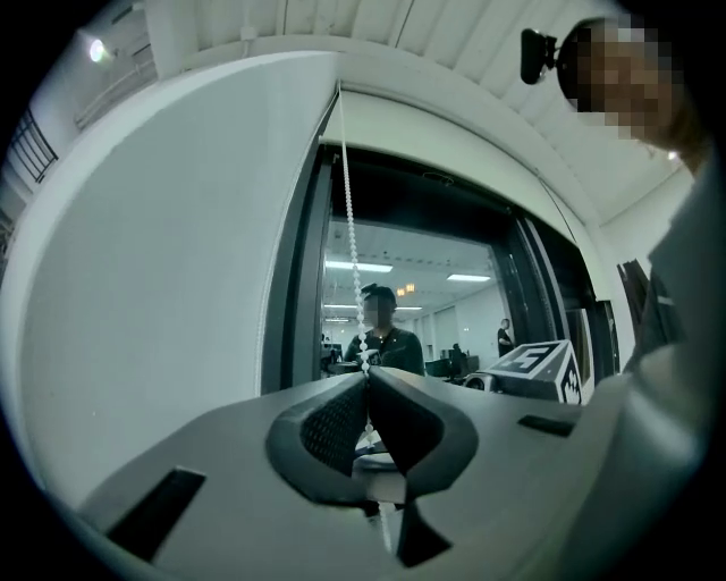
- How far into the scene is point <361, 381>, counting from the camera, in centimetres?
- 9.5 cm
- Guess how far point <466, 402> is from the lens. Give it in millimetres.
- 57 mm
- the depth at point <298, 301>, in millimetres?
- 276 mm
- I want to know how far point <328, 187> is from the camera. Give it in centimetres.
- 37.5 cm
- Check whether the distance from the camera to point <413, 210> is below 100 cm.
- yes
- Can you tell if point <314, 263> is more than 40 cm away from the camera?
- no
